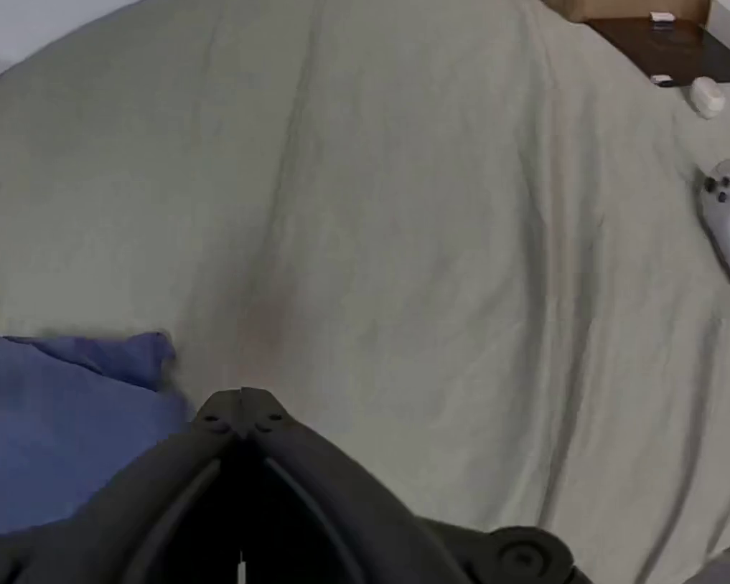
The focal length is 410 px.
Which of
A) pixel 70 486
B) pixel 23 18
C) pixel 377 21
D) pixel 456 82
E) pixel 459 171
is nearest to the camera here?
pixel 70 486

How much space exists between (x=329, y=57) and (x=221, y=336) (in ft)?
1.228

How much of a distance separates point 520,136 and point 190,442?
0.387 m

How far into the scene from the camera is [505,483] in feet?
0.794

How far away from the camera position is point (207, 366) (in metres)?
0.291

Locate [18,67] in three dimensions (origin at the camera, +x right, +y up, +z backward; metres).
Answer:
(-0.924, 0.613, -0.704)

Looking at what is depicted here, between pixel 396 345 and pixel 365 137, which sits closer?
pixel 396 345

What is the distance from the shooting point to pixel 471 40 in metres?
0.445

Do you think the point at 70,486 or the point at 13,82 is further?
the point at 13,82

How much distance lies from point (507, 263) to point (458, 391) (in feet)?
0.341

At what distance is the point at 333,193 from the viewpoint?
35.6cm

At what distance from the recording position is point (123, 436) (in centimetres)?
25.6

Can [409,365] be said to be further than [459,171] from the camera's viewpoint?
No

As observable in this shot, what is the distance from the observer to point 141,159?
41.1 cm

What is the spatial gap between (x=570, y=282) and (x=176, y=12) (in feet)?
2.715

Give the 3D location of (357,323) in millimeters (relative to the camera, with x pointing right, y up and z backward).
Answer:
(-5, -23, -300)

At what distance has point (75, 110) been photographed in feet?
1.631

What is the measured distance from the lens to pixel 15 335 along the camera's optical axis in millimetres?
312

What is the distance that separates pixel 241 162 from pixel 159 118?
175 mm

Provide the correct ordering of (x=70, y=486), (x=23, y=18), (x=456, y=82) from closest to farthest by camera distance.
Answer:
(x=70, y=486) < (x=456, y=82) < (x=23, y=18)

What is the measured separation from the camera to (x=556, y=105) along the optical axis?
0.381 m

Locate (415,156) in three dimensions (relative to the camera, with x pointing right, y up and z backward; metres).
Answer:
(0.051, 0.122, -0.366)

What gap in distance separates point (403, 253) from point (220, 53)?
435mm
